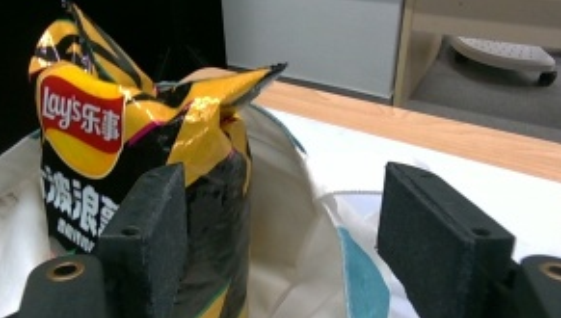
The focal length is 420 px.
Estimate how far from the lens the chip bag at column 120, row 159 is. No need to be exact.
0.17 m
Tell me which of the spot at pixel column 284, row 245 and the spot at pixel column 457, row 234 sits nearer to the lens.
The spot at pixel column 457, row 234
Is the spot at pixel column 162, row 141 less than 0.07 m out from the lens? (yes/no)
No
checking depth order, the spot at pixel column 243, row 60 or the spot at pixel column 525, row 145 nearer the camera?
The spot at pixel column 525, row 145
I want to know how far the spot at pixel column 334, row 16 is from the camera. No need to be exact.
1.48 m
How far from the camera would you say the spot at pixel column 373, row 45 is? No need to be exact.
1.48 m
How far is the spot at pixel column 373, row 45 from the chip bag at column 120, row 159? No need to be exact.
1.42 m
